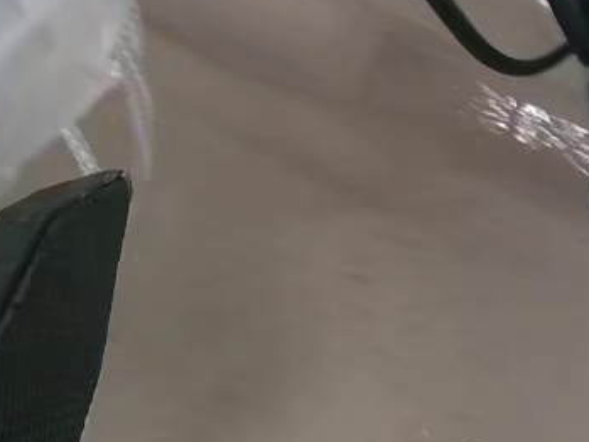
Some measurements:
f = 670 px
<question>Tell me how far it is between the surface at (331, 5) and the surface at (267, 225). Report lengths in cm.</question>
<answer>Around 10.6 centimetres.</answer>
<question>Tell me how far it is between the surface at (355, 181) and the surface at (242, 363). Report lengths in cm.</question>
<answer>Around 6.6 centimetres.</answer>
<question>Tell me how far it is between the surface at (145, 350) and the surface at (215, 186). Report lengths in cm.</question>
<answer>Around 4.6 centimetres.</answer>
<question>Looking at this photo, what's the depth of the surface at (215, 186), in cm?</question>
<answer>Around 15.9 centimetres.</answer>
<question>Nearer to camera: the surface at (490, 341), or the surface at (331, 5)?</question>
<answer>The surface at (490, 341).</answer>
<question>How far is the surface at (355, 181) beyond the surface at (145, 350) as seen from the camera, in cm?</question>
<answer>Around 5.3 centimetres.</answer>
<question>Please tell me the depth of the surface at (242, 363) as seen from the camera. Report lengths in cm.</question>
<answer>Around 13.5 centimetres.</answer>
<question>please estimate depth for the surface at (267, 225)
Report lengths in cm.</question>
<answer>Around 15.9 centimetres.</answer>
